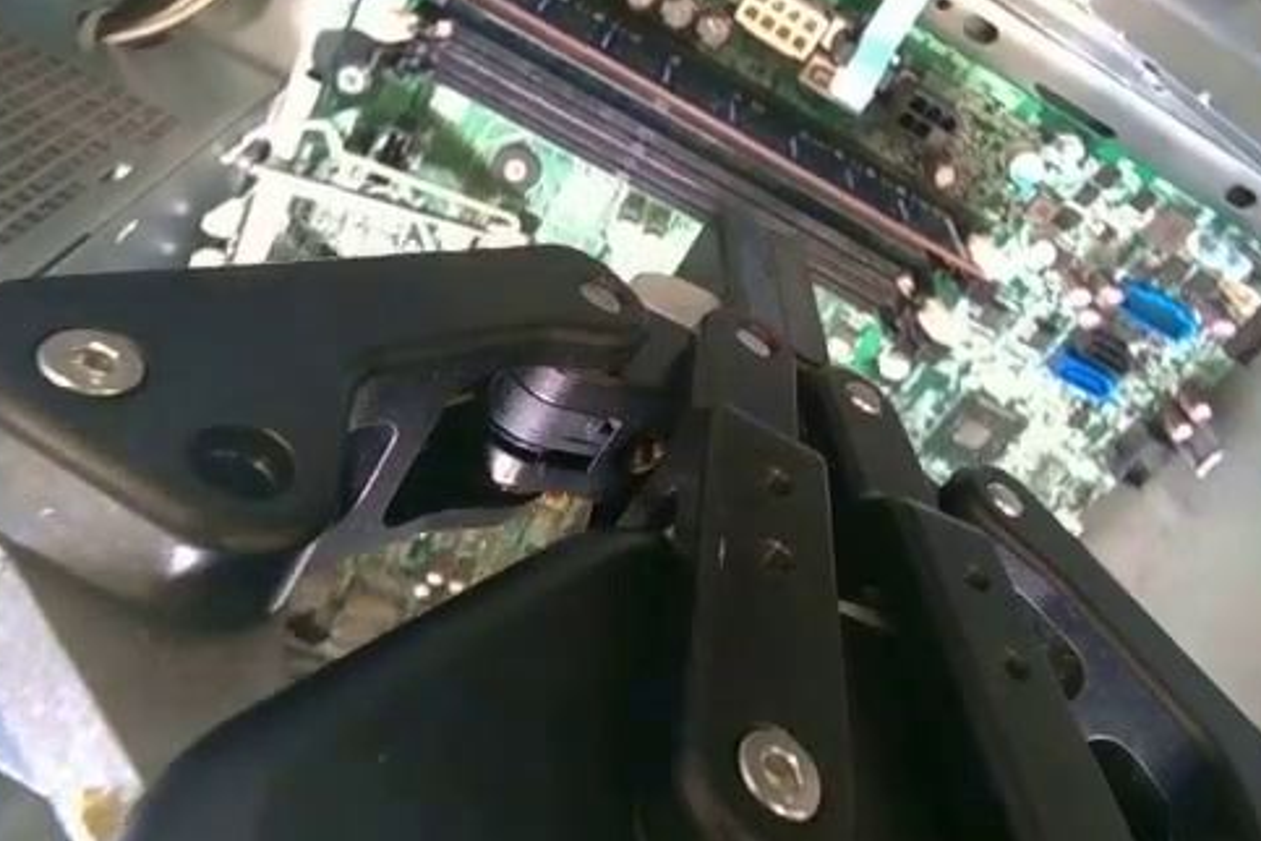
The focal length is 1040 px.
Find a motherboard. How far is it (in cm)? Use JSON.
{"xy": [599, 61], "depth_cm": 21.4}
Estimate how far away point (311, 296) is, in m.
0.09
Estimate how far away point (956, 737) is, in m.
0.07
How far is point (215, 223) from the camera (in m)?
0.24
